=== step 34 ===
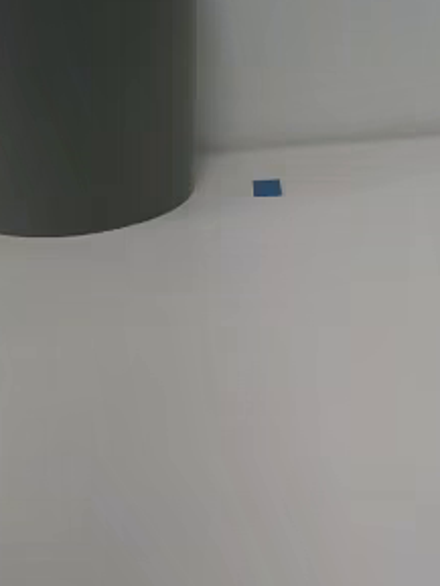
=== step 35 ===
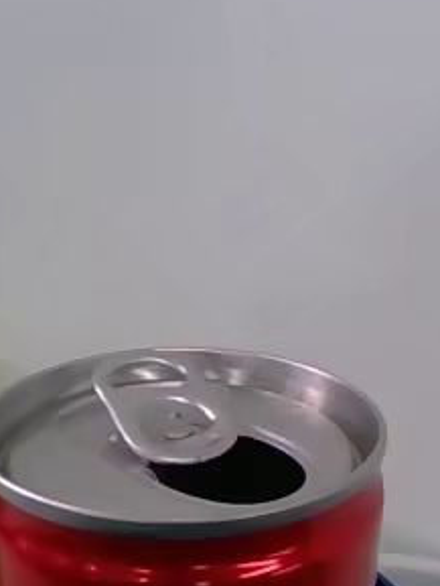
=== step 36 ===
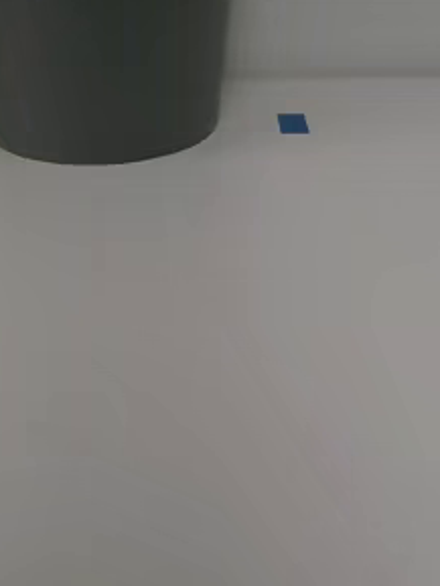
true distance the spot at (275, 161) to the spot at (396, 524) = 290 millimetres
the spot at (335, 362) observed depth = 315 millimetres
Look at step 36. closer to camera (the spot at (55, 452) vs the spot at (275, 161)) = The spot at (55, 452)
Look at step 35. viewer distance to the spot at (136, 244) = 285 millimetres
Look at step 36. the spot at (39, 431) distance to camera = 277 millimetres
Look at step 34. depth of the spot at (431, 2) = 607 millimetres
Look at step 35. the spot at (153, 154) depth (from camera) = 279 millimetres
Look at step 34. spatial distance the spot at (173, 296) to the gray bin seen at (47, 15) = 168 millimetres
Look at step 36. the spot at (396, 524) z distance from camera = 244 millimetres
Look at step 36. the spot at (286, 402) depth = 293 millimetres
